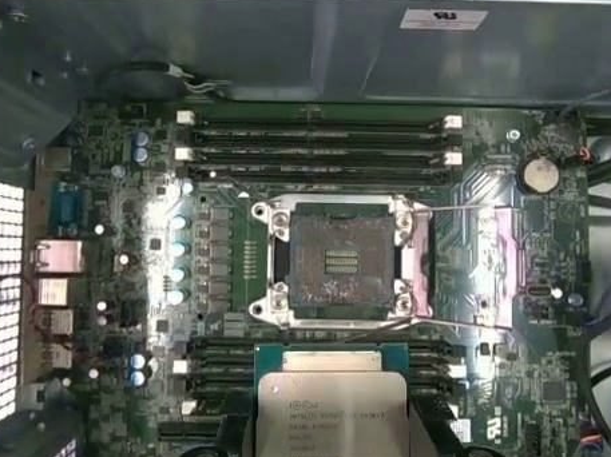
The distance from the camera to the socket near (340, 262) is 12in.
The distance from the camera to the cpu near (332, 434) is 6in.
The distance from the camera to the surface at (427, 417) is 5in.
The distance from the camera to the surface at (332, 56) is 9in.
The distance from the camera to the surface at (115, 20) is 7in.
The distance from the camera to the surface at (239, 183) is 12in.
